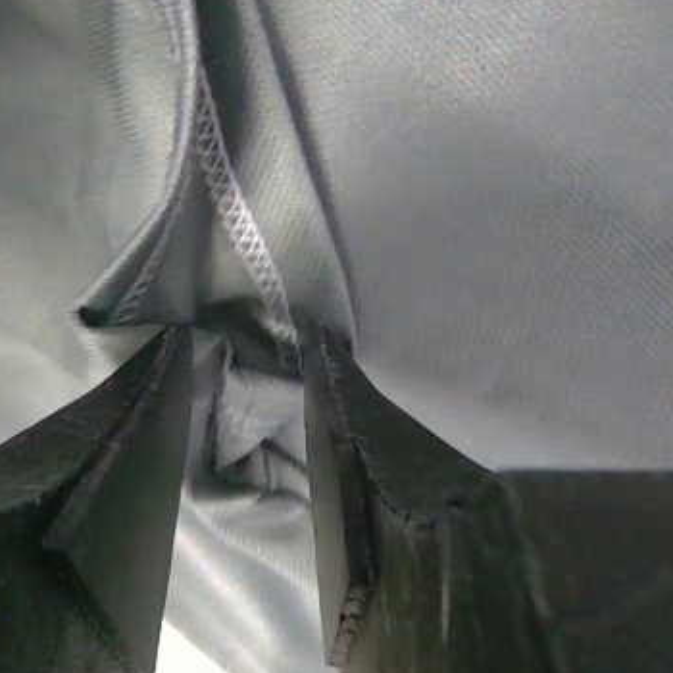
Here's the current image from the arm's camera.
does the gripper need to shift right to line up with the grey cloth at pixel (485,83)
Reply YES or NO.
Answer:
YES.
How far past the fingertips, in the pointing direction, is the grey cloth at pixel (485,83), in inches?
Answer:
0.6 in.
